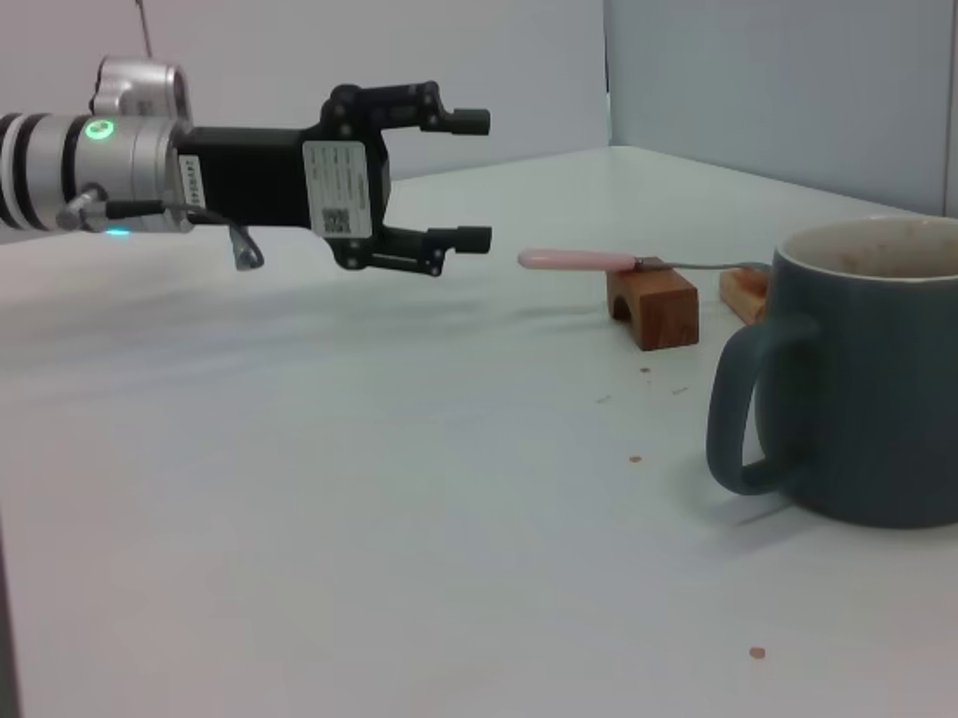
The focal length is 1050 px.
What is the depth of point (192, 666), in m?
0.307
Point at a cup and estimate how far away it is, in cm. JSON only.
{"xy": [898, 371], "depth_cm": 33.4}
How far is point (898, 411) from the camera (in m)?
0.338
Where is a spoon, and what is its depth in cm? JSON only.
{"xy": [598, 258], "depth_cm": 54.5}
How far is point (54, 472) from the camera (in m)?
0.429
